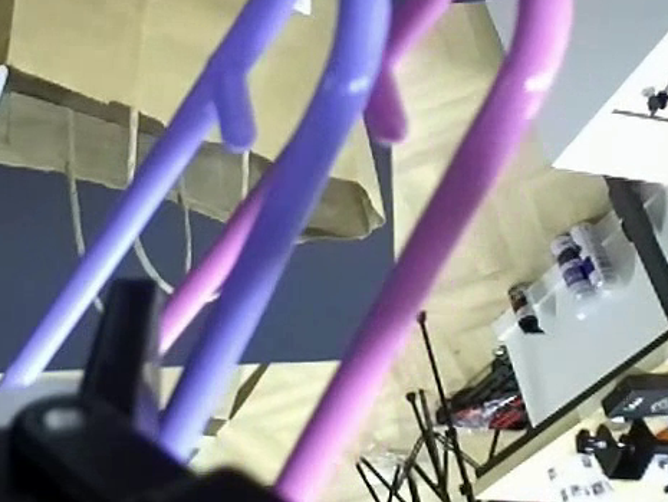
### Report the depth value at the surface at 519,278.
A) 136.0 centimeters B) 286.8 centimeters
B) 286.8 centimeters

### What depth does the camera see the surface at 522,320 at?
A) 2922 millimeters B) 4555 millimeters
A) 2922 millimeters

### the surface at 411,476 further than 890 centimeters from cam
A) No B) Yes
A) No

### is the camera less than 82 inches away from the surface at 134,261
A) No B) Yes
B) Yes

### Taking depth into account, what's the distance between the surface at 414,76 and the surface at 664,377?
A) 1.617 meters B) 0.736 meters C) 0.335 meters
B) 0.736 meters

